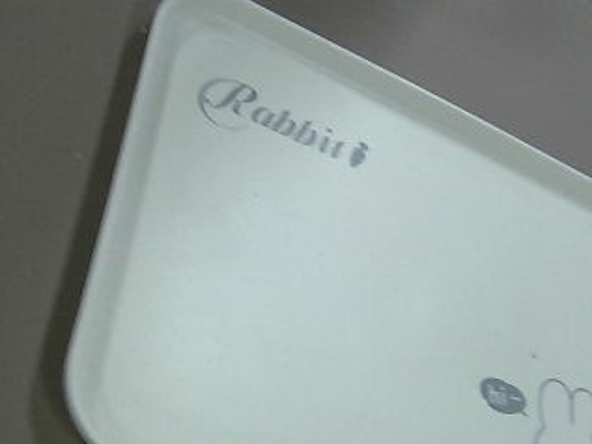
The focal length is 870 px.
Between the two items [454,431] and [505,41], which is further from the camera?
[505,41]

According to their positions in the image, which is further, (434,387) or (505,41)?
(505,41)

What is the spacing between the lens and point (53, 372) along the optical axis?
11.39 inches

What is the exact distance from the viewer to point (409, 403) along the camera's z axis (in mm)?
366

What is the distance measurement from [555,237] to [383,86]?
12.5 centimetres

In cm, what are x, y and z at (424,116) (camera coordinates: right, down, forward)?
(6.5, -5.3, 44.5)

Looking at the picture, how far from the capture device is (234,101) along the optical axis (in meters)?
0.39

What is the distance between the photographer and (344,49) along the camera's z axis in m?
0.42

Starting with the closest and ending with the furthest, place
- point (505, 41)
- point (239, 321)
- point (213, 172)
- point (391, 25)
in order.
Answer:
point (239, 321), point (213, 172), point (391, 25), point (505, 41)

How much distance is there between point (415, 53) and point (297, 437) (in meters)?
0.23

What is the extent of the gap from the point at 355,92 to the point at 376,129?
0.02 m

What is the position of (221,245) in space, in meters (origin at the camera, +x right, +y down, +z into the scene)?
(-0.030, 0.009, 0.349)

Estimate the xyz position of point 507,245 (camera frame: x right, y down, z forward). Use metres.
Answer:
(0.107, 0.012, 0.443)

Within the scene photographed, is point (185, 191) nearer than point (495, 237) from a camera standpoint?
Yes

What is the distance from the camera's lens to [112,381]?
298mm

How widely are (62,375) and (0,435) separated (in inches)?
1.15

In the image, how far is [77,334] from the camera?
0.29 meters

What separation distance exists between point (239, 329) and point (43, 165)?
0.10m

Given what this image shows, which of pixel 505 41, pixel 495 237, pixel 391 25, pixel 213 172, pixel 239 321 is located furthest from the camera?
pixel 505 41

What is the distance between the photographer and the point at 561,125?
0.52 m

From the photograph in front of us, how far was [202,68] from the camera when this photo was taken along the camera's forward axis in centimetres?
38.3

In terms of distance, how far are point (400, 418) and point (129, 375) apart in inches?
4.75

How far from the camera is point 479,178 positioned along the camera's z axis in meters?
0.45
